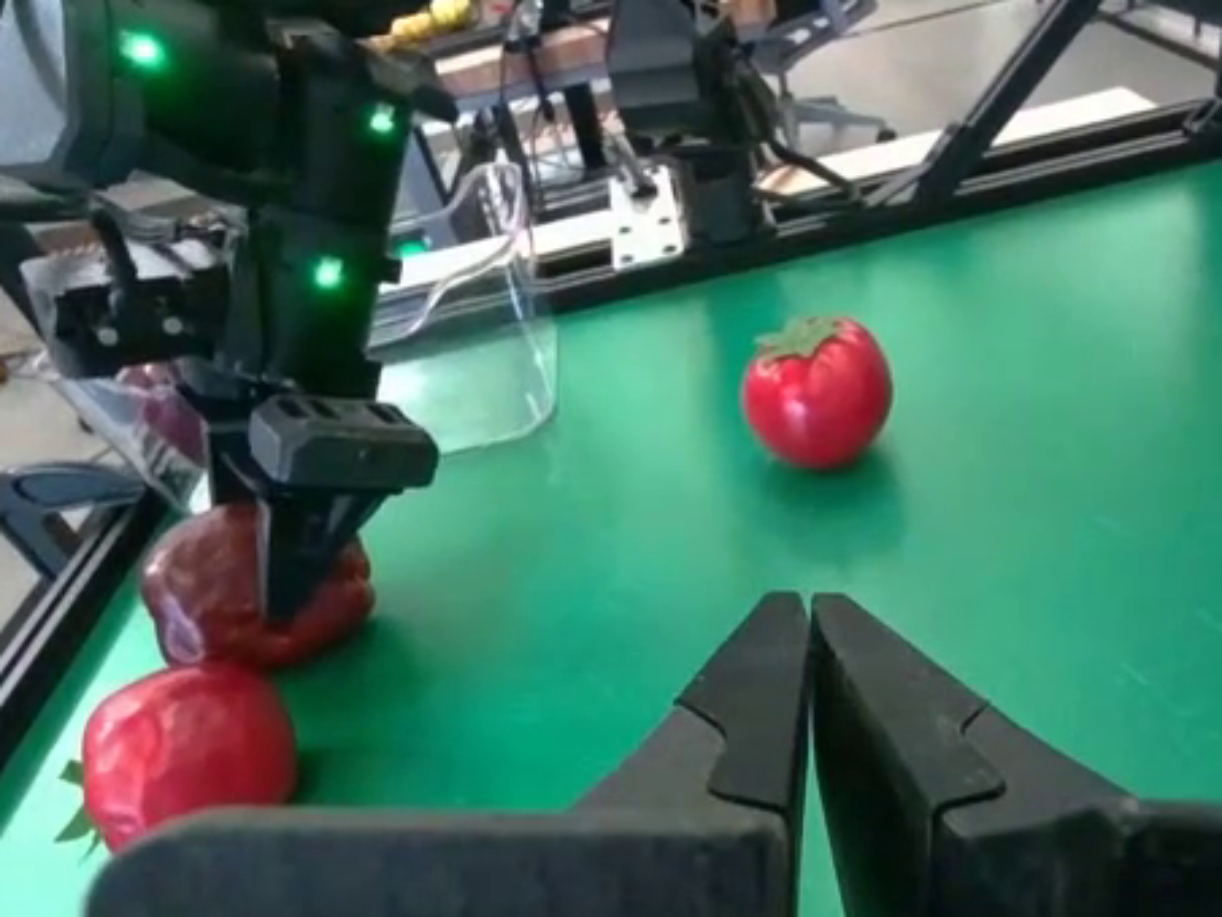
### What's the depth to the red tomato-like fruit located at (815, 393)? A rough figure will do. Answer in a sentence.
The camera is 15 in from the red tomato-like fruit located at (815, 393).

